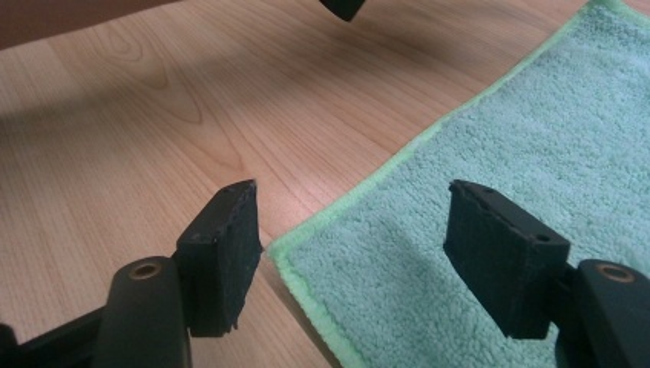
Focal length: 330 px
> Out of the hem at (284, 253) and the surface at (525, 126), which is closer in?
hem at (284, 253)
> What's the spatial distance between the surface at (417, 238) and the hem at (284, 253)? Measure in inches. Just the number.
2.0
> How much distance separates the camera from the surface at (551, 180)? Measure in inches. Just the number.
5.5
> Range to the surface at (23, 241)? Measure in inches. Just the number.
5.2
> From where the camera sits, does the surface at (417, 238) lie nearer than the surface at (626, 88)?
Yep
